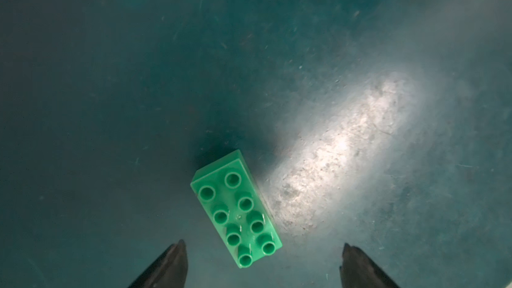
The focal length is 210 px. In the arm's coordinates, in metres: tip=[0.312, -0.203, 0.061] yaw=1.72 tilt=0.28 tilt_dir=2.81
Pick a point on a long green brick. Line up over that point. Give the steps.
Long green brick: pixel (236, 209)
Going straight down, the gripper lands at: (259, 224)
Gap right in the image ≈ -0.013 m
Gap up in the image ≈ 0.009 m
Image right, in the arm's axes = (cos(yaw), sin(yaw)) = (cos(1.72), sin(1.72)) = (-0.149, 0.989)
Image up, in the arm's axes = (-sin(yaw), cos(yaw)) = (-0.989, -0.149)
Move = gap right * image right + gap up * image up = -0.013 * (-0.149, 0.989) + 0.009 * (-0.989, -0.149) = (-0.007, -0.014) m
Target = tip + move = (0.312, -0.203) + (-0.007, -0.014) = (0.305, -0.217) m
Length of the move = sqrt((-0.007)^2 + (-0.014)^2) = 0.016 m
Already lined up (within 0.02 m)? 0.016 < 0.02, so yes
